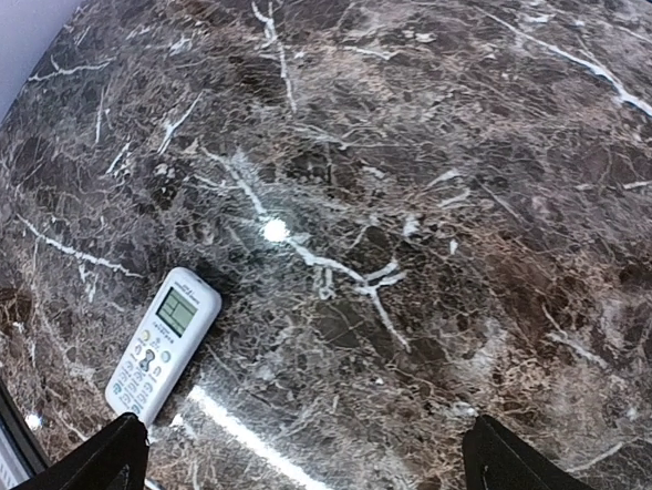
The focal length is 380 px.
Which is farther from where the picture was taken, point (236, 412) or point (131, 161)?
point (131, 161)

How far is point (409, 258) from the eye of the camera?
0.782 ft

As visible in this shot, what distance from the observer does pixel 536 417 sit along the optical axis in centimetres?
19.2

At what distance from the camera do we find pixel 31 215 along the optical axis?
373mm

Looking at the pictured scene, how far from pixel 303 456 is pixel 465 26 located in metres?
0.351

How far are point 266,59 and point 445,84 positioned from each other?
162mm

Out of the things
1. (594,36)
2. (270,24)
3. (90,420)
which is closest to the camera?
(594,36)

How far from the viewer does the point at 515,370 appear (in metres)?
0.203

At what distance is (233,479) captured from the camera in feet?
0.759

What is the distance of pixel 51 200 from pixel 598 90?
0.556 m

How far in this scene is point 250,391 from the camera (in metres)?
0.245

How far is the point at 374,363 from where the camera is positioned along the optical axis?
0.228 meters

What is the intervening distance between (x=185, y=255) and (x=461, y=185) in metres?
0.212

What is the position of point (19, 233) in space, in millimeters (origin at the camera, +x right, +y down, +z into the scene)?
(-392, -16, 375)

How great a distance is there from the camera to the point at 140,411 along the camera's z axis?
24.1cm

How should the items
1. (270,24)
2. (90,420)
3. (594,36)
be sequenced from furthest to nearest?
(270,24), (90,420), (594,36)

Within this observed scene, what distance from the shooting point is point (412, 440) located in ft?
0.687

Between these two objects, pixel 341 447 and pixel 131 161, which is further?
pixel 131 161

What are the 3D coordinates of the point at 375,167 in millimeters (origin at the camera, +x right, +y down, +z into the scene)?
(35, -53, 260)

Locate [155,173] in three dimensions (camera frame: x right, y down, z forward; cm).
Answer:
(-15.5, -6.6, 31.8)

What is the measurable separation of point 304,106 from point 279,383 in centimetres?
20.8

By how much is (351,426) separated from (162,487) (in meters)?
0.169

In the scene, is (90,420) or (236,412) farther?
(90,420)
